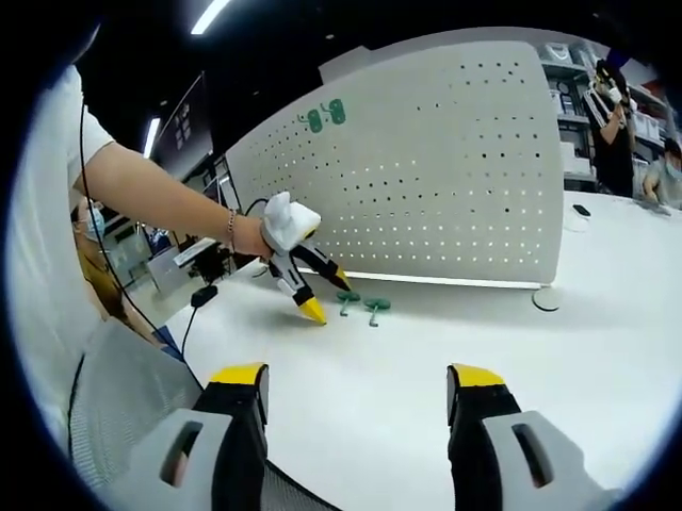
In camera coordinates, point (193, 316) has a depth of 0.475 metres.
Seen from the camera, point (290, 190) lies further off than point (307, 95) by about 0.134 metres.
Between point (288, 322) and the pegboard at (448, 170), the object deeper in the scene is point (288, 322).
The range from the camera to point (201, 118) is 0.539 metres.
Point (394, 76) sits 0.235 metres from the camera.
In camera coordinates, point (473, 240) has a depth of 0.303 metres.
